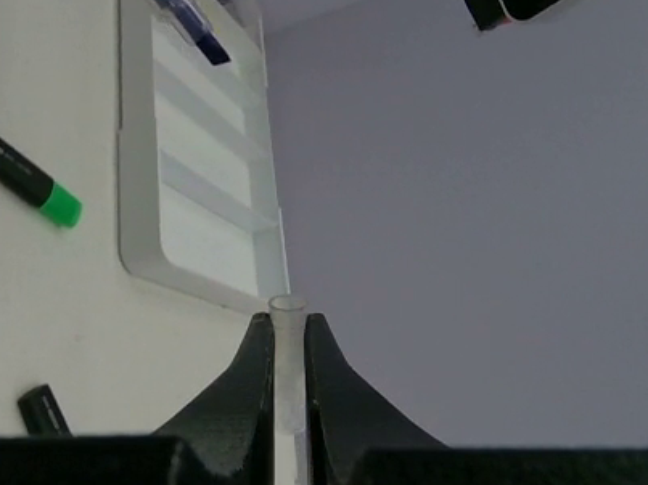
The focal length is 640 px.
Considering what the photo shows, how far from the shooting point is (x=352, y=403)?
0.091 meters

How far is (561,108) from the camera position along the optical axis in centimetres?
81.6

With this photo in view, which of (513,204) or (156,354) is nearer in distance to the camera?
(156,354)

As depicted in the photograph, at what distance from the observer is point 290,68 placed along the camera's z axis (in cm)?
99.9

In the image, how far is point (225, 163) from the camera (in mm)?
762

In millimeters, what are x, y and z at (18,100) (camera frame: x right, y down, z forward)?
(-226, -105, 456)

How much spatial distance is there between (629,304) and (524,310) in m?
0.112

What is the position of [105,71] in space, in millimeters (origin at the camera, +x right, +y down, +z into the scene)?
(-202, -158, 571)

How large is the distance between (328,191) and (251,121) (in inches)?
5.89

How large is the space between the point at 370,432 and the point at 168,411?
1.649 feet

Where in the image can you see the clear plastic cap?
[285,313]

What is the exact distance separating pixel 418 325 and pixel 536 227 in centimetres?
18.7

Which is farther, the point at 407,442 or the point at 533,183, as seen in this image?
the point at 533,183

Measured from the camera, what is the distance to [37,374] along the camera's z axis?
41.7cm

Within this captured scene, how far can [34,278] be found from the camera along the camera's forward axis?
1.421ft

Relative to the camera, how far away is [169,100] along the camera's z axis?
25.94 inches

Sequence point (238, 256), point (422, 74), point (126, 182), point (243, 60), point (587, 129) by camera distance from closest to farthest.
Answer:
1. point (126, 182)
2. point (238, 256)
3. point (587, 129)
4. point (243, 60)
5. point (422, 74)

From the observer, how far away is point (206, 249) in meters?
0.673
